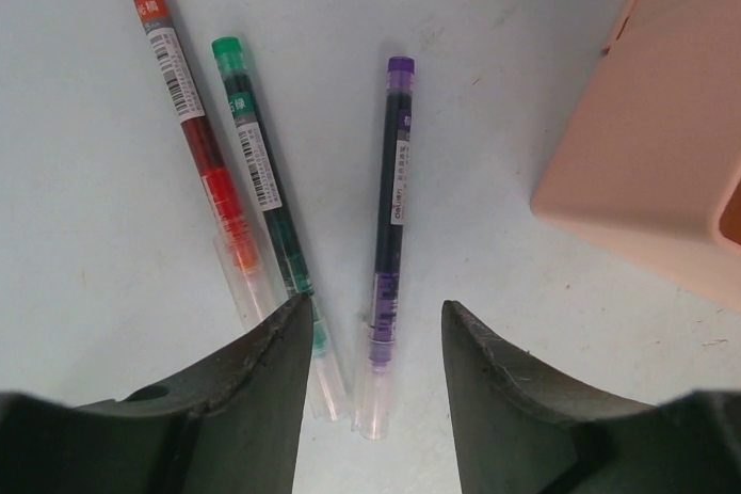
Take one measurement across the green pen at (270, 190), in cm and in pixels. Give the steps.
Actual size ≈ 14.4 cm
Opposite edges: (229, 37), (333, 419)
Size in pixels = sqrt((333 - 229)^2 + (419 - 37)^2) = 396 px
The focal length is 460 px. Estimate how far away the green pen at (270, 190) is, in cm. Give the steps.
Distance = focal length * actual size / size in pixels = 460 * 14.4 / 396 = 16.7 cm
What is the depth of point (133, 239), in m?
0.17
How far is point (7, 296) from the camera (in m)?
0.16
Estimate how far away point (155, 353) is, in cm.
17.2
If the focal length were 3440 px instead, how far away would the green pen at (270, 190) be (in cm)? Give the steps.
Distance = focal length * actual size / size in pixels = 3440 * 14.4 / 396 = 125.1 cm
